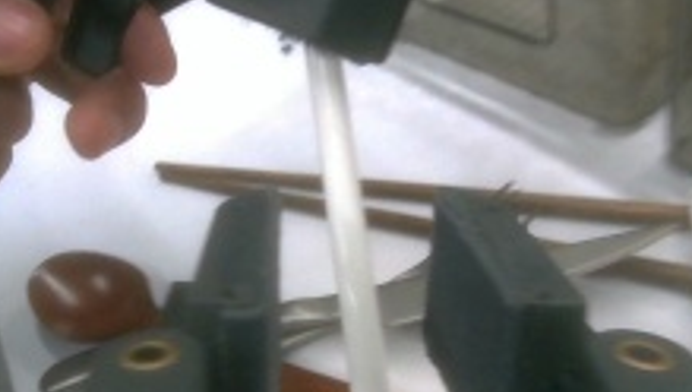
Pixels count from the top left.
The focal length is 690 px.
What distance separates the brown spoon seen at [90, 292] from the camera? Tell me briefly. Somewhere near 0.266 metres.
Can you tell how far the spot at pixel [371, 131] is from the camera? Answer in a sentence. That's 0.327 metres.
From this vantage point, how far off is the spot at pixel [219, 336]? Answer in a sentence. It's roughly 0.070 metres from the lens.
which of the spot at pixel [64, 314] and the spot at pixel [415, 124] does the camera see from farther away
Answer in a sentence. The spot at pixel [415, 124] is farther.
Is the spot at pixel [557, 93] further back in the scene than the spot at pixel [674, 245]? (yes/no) yes
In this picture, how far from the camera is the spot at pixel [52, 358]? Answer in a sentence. It's about 0.270 metres away.
